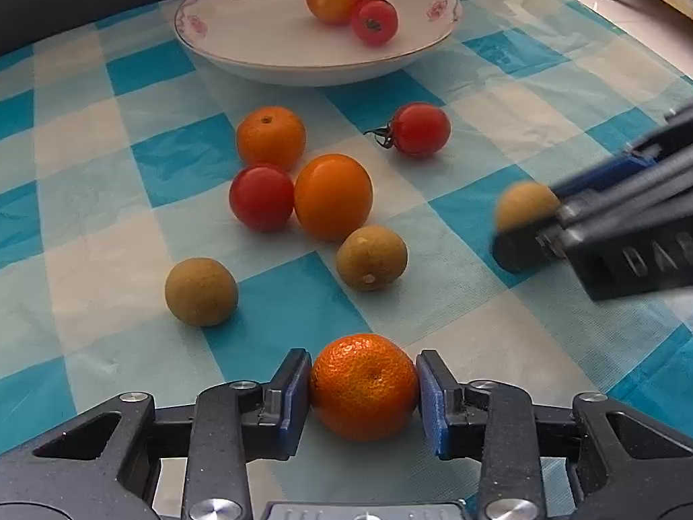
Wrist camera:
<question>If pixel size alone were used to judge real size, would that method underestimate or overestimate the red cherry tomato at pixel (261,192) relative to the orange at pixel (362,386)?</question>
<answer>Underestimate.</answer>
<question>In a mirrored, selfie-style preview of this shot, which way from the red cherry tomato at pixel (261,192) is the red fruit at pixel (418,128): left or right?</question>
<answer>Left.</answer>
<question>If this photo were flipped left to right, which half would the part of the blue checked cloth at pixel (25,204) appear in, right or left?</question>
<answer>Right.</answer>
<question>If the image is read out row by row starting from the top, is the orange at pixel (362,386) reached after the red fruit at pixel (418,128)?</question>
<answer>Yes.</answer>
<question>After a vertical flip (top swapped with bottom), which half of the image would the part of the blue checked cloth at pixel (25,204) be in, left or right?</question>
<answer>Left.</answer>
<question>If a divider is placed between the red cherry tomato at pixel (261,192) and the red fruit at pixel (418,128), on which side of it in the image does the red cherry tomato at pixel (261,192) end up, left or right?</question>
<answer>Left.</answer>
